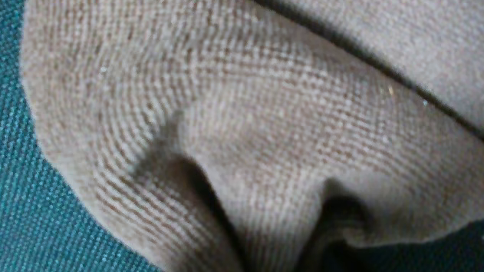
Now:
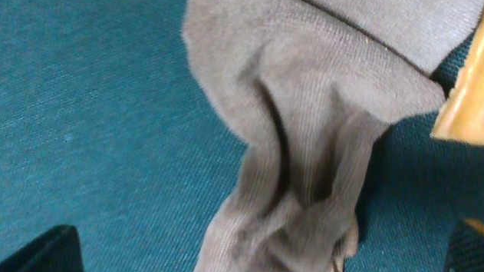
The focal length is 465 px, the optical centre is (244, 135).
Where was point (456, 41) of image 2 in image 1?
out of view
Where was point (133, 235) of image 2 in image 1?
out of view
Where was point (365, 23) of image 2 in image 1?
[374, 47]
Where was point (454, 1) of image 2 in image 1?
out of view
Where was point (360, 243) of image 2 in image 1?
out of view
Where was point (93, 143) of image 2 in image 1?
out of view
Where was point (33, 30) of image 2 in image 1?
out of view
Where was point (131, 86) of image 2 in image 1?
out of view
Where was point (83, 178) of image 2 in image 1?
out of view
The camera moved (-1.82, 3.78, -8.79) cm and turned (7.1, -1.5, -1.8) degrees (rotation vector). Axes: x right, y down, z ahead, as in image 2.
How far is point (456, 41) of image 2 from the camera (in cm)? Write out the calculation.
Same point in image 1: out of view, so can't triangulate
Depth by eye: about 16.8 cm
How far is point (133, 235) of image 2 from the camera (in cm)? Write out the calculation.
Same point in image 1: out of view, so can't triangulate
Depth by eye: about 25.8 cm
